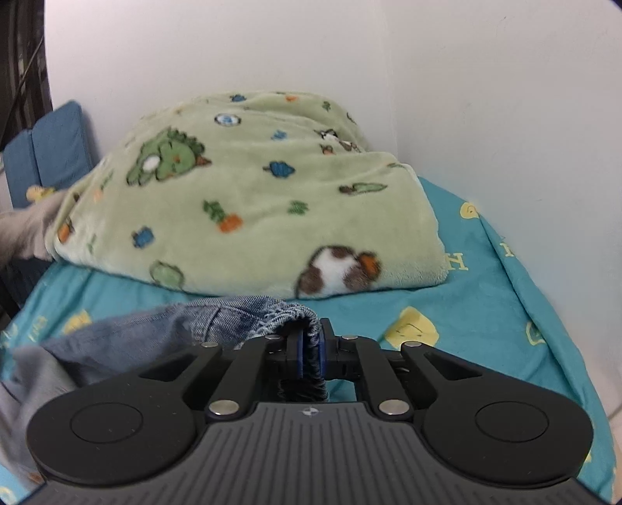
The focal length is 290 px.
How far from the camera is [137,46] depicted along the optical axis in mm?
732

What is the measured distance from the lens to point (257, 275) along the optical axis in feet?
1.220

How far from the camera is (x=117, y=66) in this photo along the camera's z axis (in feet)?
2.492

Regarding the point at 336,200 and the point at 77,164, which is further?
the point at 77,164

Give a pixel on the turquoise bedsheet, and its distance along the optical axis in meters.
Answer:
(486, 311), 0.308 meters

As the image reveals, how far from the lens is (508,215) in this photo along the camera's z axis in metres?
0.421

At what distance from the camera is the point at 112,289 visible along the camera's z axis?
42.9cm

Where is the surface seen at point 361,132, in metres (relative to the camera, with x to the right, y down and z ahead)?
(0.161, -0.407, 0.904)

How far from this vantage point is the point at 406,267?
339 millimetres

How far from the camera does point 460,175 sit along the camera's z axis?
0.583 meters

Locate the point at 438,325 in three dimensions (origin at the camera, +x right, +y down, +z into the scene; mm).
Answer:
(138, 79, 293)

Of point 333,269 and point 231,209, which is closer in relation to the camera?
point 333,269

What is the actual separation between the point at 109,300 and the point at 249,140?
0.415 m

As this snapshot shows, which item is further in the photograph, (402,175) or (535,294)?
(402,175)

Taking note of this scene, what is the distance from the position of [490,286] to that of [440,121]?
468 millimetres

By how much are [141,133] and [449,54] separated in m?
0.753

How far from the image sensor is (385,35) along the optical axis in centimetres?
77.8

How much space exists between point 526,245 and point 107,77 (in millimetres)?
1415
